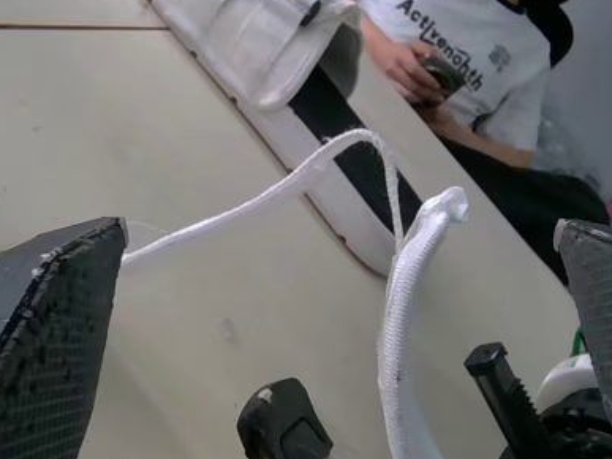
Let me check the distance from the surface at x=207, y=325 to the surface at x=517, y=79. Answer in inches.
44.4 inches
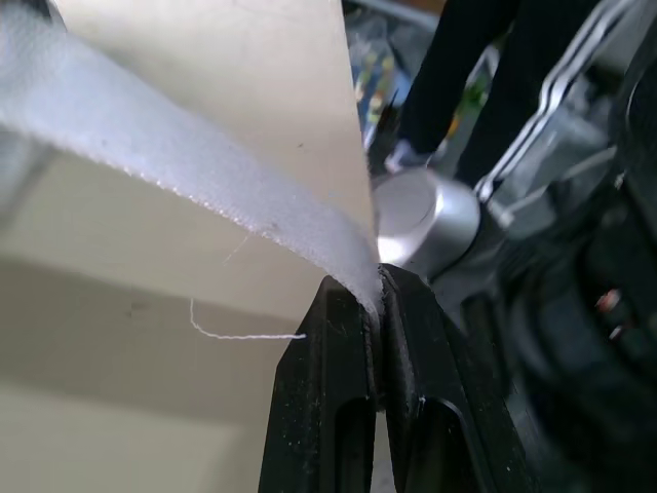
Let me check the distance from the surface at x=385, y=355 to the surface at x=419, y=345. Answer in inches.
0.4 inches
